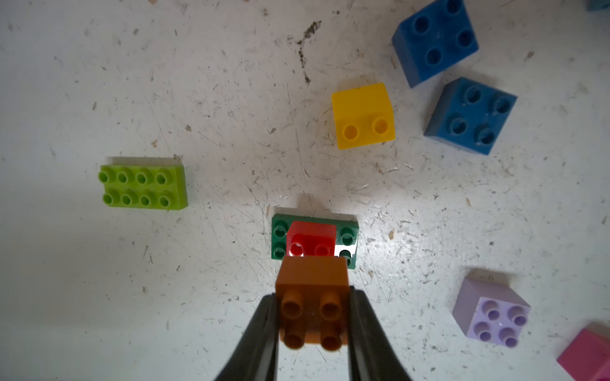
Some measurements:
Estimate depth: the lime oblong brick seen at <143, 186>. 165 mm
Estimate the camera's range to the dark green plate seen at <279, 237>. 158 mm
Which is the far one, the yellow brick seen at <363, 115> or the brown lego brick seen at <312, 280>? The yellow brick
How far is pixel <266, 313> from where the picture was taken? 81 mm
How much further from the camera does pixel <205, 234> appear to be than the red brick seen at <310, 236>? 40 mm
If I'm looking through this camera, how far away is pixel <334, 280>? 88 mm
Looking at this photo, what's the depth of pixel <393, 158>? 151 mm
